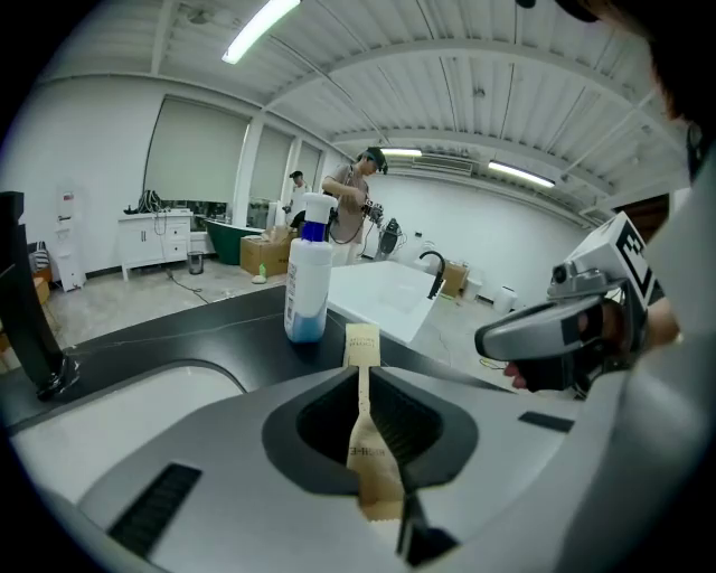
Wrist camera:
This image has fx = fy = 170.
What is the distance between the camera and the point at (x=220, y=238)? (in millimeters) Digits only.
2014
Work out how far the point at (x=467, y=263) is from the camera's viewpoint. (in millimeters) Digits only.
3606
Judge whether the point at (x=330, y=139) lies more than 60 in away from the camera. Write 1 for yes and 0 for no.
1
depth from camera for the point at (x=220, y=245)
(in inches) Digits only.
81.7
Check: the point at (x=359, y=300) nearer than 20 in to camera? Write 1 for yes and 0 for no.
0
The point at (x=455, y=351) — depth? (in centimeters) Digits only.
151.2
